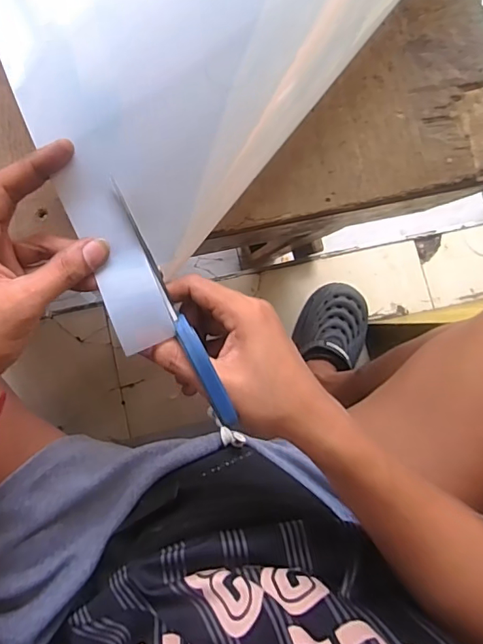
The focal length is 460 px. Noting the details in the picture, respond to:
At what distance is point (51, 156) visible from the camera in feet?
0.825

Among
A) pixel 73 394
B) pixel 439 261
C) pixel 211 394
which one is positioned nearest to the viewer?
pixel 211 394

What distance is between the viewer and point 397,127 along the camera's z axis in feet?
1.337

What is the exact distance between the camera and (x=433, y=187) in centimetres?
41.6

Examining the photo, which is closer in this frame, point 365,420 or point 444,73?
point 444,73

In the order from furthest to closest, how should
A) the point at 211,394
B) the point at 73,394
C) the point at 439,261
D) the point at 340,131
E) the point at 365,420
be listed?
the point at 439,261, the point at 73,394, the point at 365,420, the point at 340,131, the point at 211,394

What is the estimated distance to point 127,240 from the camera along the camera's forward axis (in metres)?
0.294

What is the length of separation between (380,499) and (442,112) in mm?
315

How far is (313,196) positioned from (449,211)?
2.935 feet

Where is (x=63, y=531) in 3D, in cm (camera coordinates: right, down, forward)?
(-15.9, 17.8, 41.5)

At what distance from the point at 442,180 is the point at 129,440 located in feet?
2.110

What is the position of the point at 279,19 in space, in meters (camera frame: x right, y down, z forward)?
(0.031, -0.254, 0.366)

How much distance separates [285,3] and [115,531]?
0.476 m

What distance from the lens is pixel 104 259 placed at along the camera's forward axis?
284 millimetres

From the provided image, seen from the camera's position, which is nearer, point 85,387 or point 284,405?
point 284,405

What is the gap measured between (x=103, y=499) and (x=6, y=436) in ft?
0.362

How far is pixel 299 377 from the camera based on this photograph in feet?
1.073

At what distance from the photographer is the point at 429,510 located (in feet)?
1.171

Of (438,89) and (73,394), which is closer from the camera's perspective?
(438,89)

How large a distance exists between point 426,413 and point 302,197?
228 mm

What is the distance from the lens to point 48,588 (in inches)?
15.83

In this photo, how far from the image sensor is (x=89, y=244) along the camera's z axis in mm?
277

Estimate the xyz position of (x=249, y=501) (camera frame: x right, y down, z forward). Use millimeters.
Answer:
(0, 146, 431)
